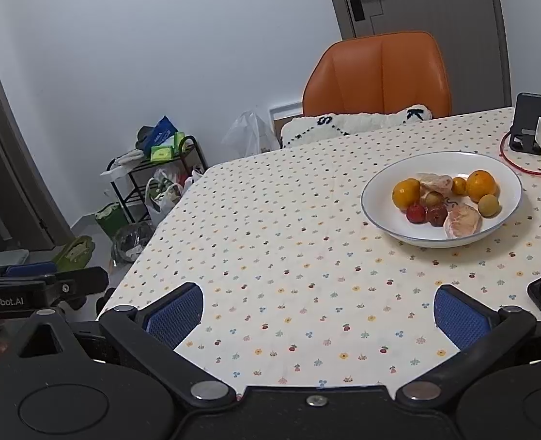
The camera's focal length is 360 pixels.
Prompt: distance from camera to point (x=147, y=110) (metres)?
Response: Roughly 2.138 metres.

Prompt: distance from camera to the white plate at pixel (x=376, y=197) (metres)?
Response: Roughly 0.456 metres.

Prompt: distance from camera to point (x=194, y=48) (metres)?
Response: Roughly 1.860 metres.

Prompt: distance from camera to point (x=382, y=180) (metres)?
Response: Roughly 0.476 metres.

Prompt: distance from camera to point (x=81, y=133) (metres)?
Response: Roughly 2.334 metres.

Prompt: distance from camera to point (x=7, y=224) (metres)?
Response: Roughly 2.763 metres.

